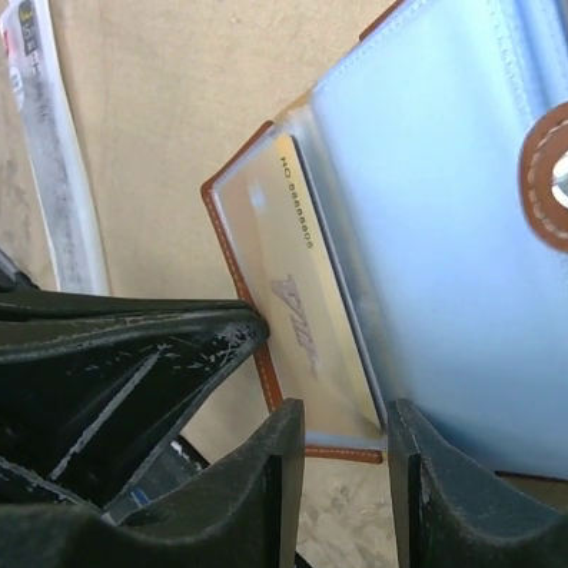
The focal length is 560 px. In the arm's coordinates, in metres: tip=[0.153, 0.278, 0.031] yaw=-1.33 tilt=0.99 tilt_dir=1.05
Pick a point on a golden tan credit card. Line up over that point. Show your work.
Golden tan credit card: at (262, 196)
Going straight down, the gripper lands at: (369, 402)
Error right in the picture ~ -0.040 m
Error up in the picture ~ 0.054 m
Picture right, in the arm's axes = (cos(yaw), sin(yaw)) = (cos(-1.33), sin(-1.33)) = (0.238, -0.971)
Picture up, in the arm's axes = (-sin(yaw), cos(yaw)) = (0.971, 0.238)
Move = error right * picture right + error up * picture up = -0.040 * (0.238, -0.971) + 0.054 * (0.971, 0.238) = (0.043, 0.052) m
Target = tip + move = (0.153, 0.278) + (0.043, 0.052) = (0.196, 0.330) m
Distance to move = sqrt(0.043**2 + 0.052**2) = 0.067 m
Lined up before the move (within 0.02 m)? 0.067 >= 0.02, so no
